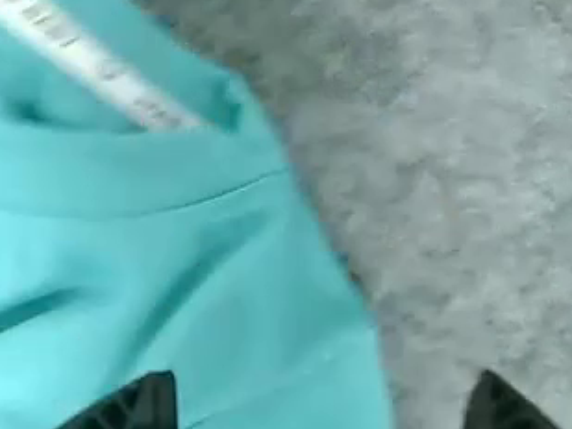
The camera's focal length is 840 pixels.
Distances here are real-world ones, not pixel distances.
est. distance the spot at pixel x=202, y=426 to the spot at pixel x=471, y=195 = 86 mm
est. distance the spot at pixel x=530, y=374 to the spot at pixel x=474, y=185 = 49 mm
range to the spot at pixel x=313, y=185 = 201 mm
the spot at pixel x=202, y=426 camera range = 207 mm
